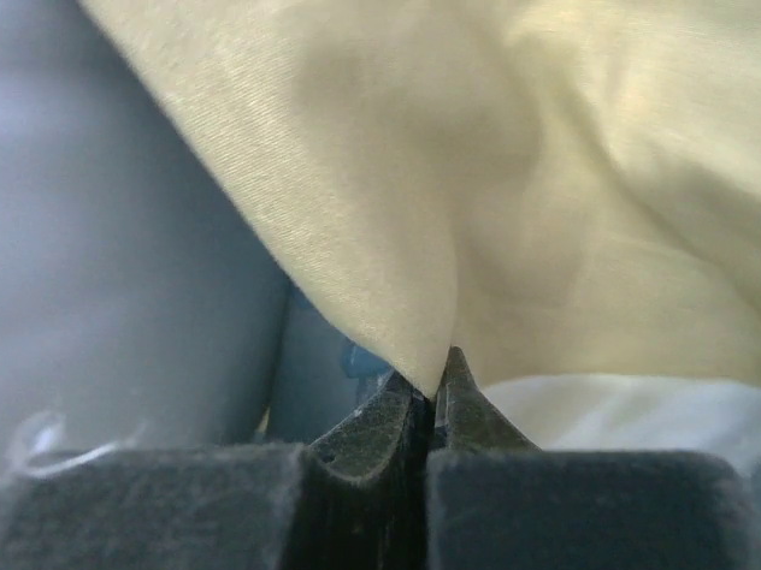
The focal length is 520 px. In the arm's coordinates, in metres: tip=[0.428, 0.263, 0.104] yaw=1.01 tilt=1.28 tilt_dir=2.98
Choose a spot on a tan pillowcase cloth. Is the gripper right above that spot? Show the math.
Tan pillowcase cloth: pixel (547, 217)
Going straight down, the gripper lands at: (568, 365)
Error right in the picture: about 0.006 m, after correcting for the viewing angle (in raw pixels, the point is left of the landing spot)
Error up in the picture: about 0.050 m
Picture right, in the arm's axes = (cos(yaw), sin(yaw)) = (cos(1.01), sin(1.01)) = (0.532, 0.847)
Picture up, in the arm's axes = (-sin(yaw), cos(yaw)) = (-0.847, 0.532)
Move = error right * picture right + error up * picture up = 0.006 * (0.532, 0.847) + 0.050 * (-0.847, 0.532) = (-0.039, 0.032) m
New position = tip + move = (0.428, 0.263) + (-0.039, 0.032) = (0.389, 0.295) m
Length of the move = sqrt((-0.039)^2 + 0.032^2) = 0.050 m
Lined up (within 0.02 m)? 0.050 >= 0.02, so no
